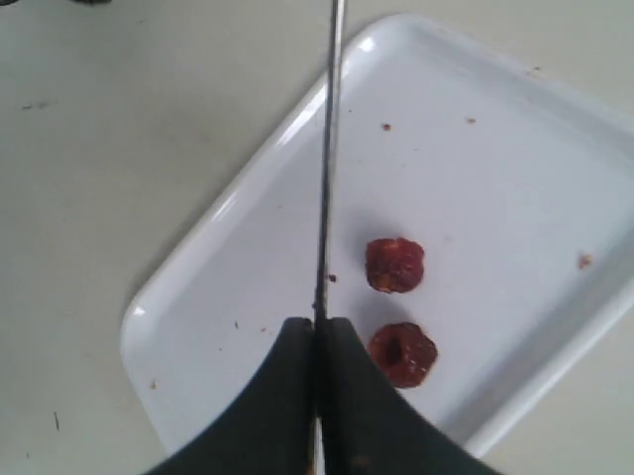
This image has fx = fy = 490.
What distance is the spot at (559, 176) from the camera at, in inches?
about 8.2 in
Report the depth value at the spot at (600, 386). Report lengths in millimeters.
about 181 mm
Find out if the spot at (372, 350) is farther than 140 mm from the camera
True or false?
true
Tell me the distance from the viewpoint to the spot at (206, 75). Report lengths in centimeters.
about 35.0 cm
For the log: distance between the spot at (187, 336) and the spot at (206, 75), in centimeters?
about 18.4 cm
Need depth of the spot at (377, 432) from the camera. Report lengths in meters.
about 0.071 m
